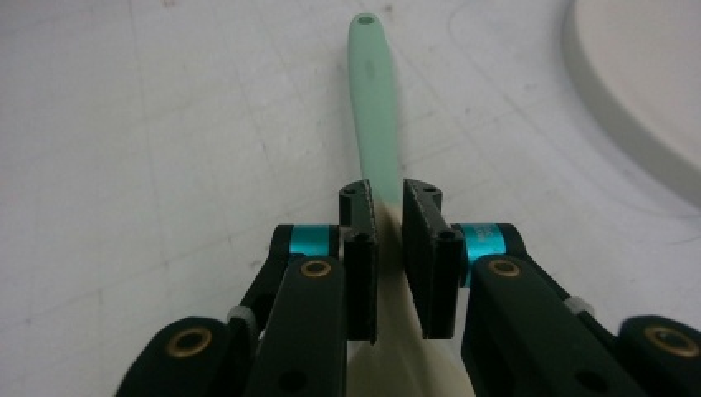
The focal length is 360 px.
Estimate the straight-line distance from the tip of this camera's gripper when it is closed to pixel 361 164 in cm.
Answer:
2.9

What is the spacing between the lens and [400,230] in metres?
0.107

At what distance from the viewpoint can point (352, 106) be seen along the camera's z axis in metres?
0.156

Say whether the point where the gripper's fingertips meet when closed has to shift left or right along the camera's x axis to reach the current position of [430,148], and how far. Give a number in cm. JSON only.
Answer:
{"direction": "right", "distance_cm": 2.3}

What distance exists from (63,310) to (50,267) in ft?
0.067

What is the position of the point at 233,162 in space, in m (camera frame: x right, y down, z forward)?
(-0.048, -0.015, 0.150)

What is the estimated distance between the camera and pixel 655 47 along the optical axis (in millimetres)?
145

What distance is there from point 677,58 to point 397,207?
130 millimetres

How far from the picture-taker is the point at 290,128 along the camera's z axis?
15.7 centimetres

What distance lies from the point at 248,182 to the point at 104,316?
0.067 metres

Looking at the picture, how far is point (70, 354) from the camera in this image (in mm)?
114

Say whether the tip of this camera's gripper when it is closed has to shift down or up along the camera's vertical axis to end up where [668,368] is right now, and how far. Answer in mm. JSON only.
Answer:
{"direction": "down", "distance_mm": 16}

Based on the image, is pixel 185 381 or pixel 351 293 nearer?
pixel 185 381

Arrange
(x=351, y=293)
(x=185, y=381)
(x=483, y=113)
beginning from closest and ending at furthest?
(x=185, y=381) < (x=351, y=293) < (x=483, y=113)

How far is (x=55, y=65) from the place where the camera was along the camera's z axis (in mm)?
200

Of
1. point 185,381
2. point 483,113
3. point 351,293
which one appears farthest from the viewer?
point 483,113

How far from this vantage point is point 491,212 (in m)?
0.126

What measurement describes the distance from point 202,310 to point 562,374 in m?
0.105

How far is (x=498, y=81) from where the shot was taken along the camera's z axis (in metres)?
0.159

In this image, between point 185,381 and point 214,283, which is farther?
point 214,283

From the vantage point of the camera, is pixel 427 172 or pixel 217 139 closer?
pixel 427 172

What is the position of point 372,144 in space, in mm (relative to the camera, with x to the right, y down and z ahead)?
(8, -20, 135)

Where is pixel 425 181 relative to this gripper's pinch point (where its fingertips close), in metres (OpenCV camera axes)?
(0.020, -0.013, 0.023)

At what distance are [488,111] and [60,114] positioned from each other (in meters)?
0.204

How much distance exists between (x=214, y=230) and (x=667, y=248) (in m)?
0.153

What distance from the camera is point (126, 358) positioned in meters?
0.112

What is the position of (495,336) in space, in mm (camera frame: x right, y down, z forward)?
(24, 23, 60)
